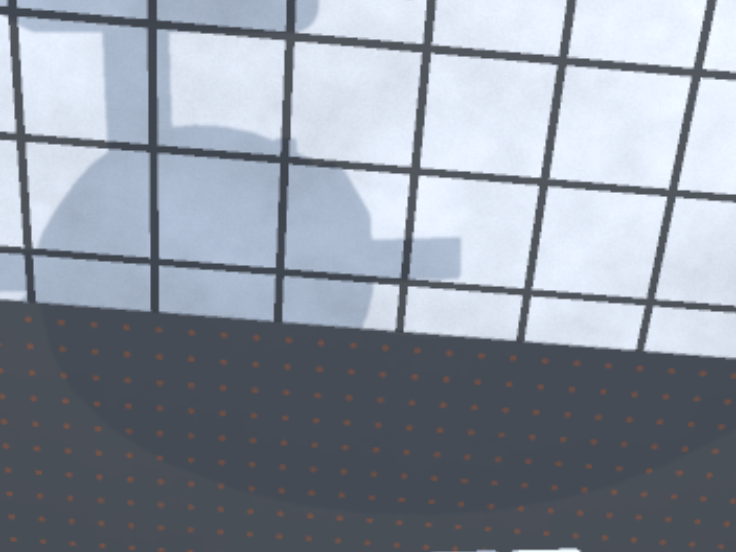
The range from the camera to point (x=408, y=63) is 18.0 inches.
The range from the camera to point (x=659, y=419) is 54.8 inches.
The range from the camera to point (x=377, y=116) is 18.5 inches.
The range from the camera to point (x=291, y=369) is 54.3 inches.
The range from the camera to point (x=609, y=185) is 18.9 inches.
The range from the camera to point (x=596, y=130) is 18.4 inches.
